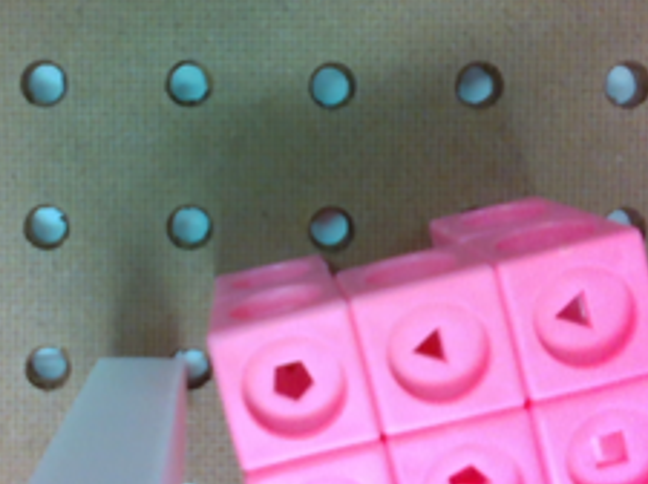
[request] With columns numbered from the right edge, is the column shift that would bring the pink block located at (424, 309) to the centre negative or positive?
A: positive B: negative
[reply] A: positive
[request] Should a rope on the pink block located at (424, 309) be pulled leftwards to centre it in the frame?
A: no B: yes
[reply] B: yes
